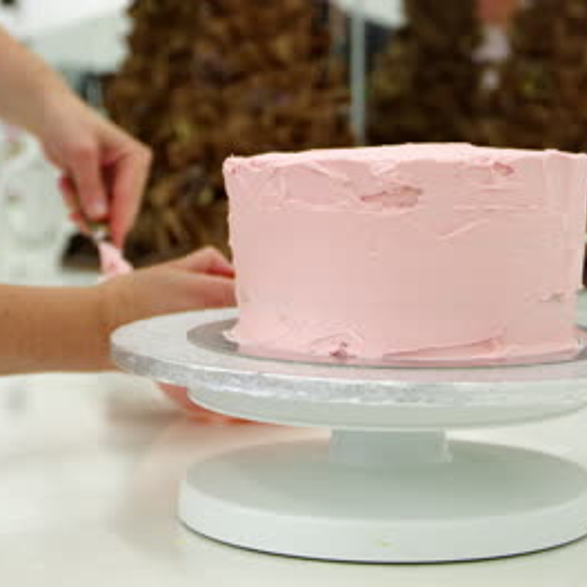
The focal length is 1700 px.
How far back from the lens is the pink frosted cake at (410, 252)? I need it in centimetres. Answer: 96.7 cm, roughly.
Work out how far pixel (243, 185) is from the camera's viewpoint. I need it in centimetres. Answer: Depth: 103.3 cm.
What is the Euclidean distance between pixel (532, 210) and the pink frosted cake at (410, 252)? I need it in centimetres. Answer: Best guess: 7.7 cm.
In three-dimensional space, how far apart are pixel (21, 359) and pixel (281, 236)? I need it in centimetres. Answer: Around 19.8 cm.
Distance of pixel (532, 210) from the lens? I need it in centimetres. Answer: 98.1 cm.
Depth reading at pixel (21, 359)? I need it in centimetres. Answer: Maybe 108.4 cm.
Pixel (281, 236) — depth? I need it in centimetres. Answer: It's 100.7 cm away.
